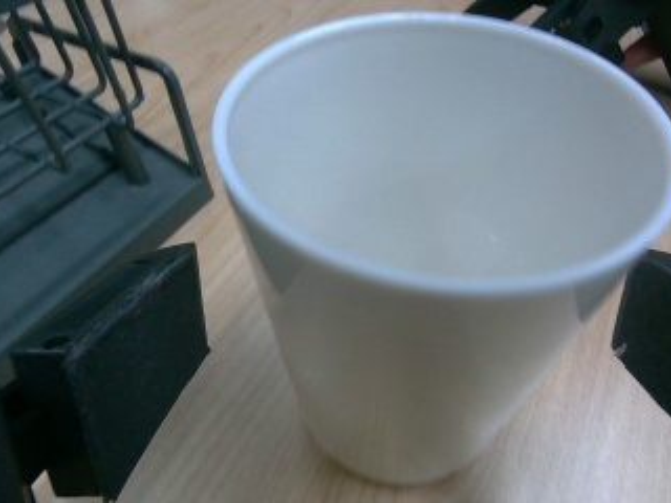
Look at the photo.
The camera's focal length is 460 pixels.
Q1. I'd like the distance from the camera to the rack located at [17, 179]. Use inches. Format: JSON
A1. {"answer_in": 5.9}

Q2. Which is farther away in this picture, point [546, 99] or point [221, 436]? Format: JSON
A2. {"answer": "point [221, 436]"}

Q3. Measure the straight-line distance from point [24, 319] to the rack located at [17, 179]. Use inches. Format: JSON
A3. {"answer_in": 1.8}

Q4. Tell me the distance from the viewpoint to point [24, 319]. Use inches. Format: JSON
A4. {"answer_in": 6.0}

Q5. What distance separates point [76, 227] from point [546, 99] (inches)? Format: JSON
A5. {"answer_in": 6.4}

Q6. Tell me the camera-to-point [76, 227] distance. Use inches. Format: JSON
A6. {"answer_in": 6.9}

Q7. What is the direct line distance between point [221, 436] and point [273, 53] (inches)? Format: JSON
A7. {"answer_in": 4.4}

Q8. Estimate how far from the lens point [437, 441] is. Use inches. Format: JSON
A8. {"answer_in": 3.7}

